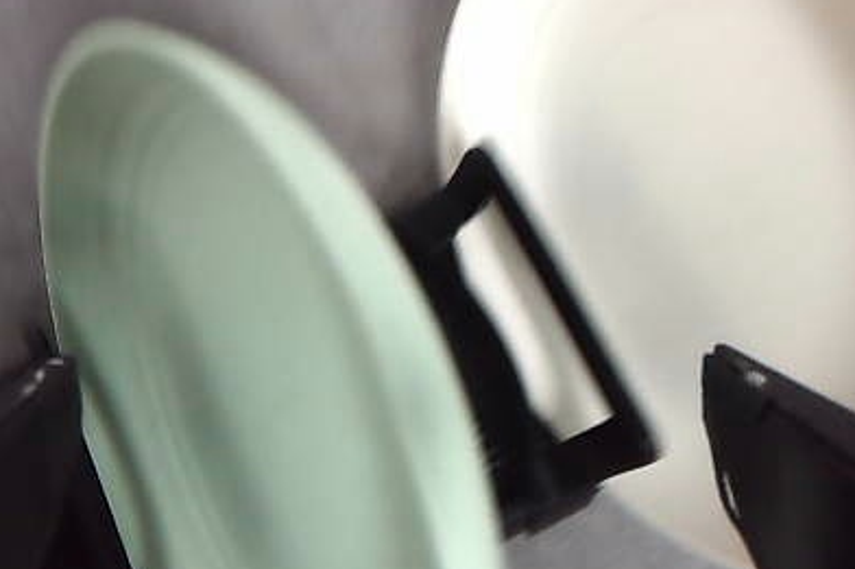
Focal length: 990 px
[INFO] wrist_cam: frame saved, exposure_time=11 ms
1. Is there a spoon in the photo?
No, there isn't.
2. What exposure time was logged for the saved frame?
The logged exposure time was 11 ms.
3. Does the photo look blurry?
Yes, quite blurry.
4. lateral delta fingertips to the green plate near (x=269, y=380)
30 millimeters to the left
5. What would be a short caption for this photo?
Two dishes and a black holder
6. Lining up with the rack holder near (x=496, y=397) — what's the left/right and up/down move for the gripper?
35 millimeters to the right / 112 millimeters down
7. In the approach direction, what's the distance between the fingertips and the rack holder near (x=496, y=397)?
About 172 millimeters
